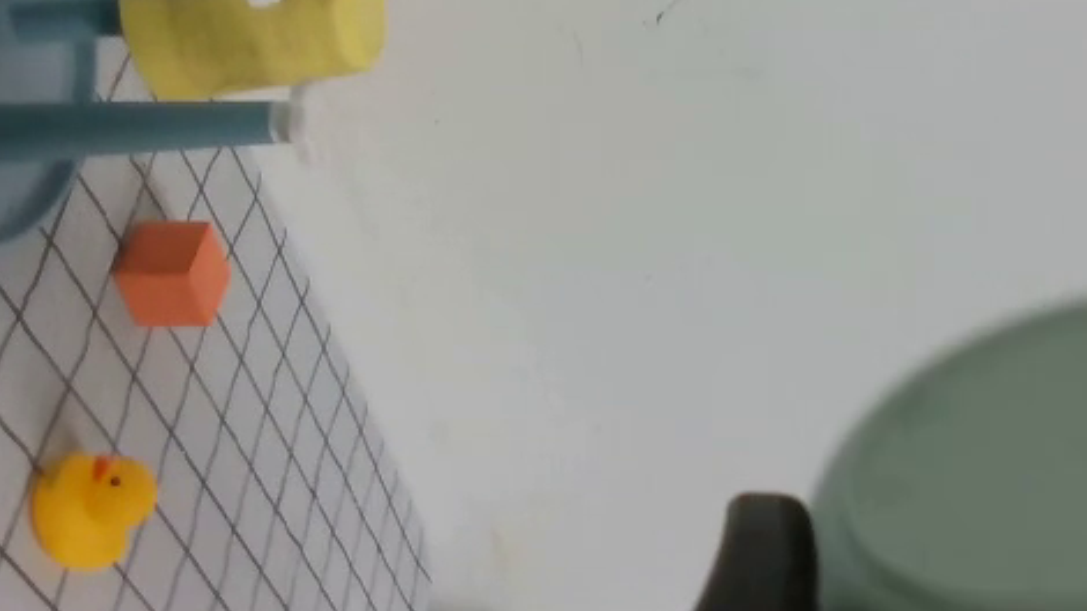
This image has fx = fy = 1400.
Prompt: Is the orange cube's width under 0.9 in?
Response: no

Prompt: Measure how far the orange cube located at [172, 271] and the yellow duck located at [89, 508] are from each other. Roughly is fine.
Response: I get 5 in.

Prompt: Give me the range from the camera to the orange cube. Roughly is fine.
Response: That's 25 in.

